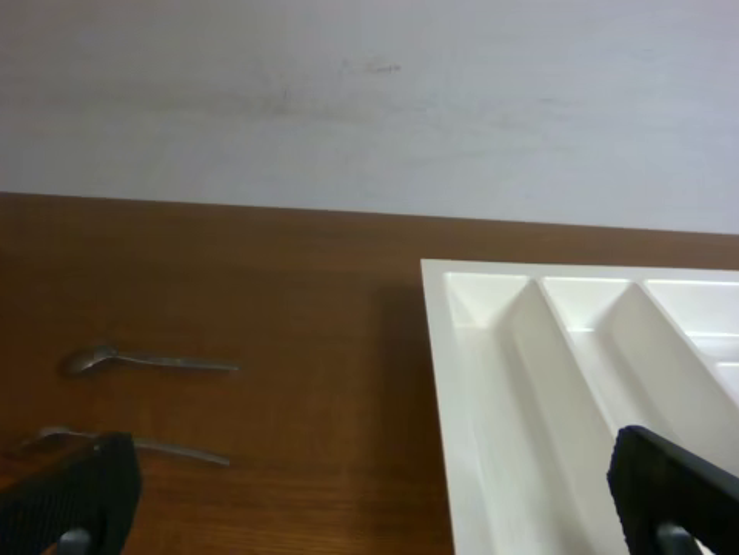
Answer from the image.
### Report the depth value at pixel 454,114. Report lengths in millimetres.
567 millimetres or so.

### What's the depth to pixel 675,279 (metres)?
0.383 metres from the camera.

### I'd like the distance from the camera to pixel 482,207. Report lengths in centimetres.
Around 61.7 centimetres.

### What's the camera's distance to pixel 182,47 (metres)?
Depth: 0.556 metres.

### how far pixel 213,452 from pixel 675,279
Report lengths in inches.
About 14.1 inches.

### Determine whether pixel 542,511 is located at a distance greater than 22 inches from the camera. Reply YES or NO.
NO.

